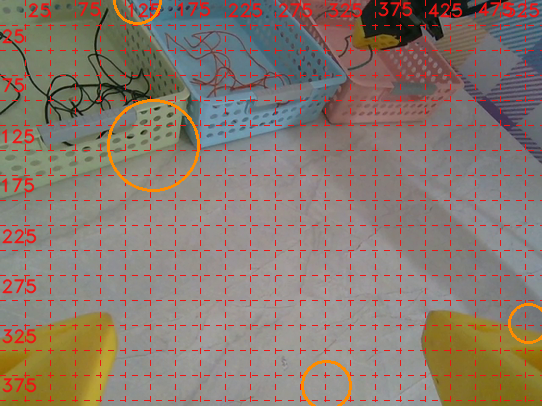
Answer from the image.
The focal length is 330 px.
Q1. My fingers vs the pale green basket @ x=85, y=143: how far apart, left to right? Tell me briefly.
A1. Probably 6.7 inches to the left.

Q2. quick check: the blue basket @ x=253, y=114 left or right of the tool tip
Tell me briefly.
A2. Left, I think.

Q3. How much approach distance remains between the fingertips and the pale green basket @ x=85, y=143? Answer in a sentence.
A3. I'd say 9.4 inches.

